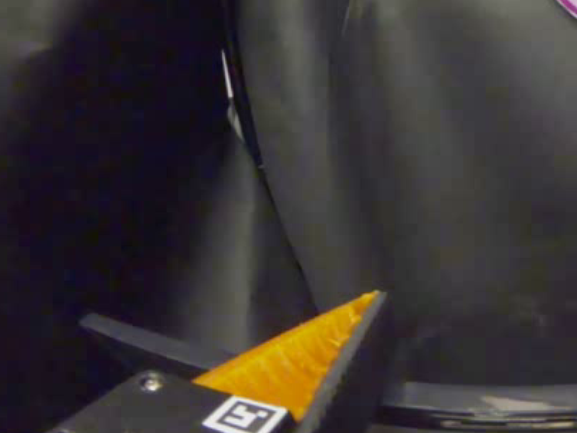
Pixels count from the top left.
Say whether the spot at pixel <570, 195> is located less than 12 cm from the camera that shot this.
Nope.
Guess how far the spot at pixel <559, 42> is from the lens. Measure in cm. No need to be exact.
25 cm.
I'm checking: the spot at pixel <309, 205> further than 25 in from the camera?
Nope.
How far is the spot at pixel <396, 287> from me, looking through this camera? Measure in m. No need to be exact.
0.39 m.
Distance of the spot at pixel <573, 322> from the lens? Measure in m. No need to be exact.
0.33 m.
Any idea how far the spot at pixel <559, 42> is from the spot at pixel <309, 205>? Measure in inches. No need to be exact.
9 in.
